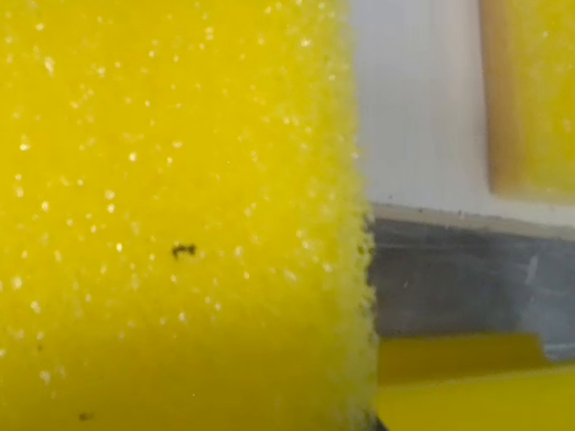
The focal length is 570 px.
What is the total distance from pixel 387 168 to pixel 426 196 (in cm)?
1.3

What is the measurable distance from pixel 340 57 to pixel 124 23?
0.104 ft

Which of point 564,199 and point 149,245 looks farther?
point 564,199

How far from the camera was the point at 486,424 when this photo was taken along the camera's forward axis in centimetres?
18.4

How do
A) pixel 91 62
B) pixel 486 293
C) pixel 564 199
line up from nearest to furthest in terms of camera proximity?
pixel 91 62 → pixel 564 199 → pixel 486 293

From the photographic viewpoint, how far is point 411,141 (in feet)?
0.61

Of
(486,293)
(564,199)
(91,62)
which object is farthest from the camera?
(486,293)

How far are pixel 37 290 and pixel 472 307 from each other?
0.20 metres

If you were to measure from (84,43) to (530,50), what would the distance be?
0.14 m

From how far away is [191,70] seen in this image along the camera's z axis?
0.08 m

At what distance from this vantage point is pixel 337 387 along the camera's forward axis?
0.09 metres

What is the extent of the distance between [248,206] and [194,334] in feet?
0.06

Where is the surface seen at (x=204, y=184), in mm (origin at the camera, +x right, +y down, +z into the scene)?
(-12, -4, 79)

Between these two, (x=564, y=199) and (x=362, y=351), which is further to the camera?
(x=564, y=199)

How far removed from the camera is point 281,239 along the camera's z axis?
8.3 centimetres

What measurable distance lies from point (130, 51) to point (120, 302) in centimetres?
3.3

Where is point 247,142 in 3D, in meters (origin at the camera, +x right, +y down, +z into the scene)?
(-0.006, -0.010, 0.080)

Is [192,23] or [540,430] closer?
[192,23]

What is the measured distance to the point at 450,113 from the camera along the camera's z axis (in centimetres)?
18.9

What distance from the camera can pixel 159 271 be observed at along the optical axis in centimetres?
7.9

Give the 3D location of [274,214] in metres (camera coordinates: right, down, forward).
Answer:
(-0.002, -0.001, 0.083)

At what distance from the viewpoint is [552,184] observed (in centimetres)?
17.0

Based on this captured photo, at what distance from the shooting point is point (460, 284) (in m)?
0.25
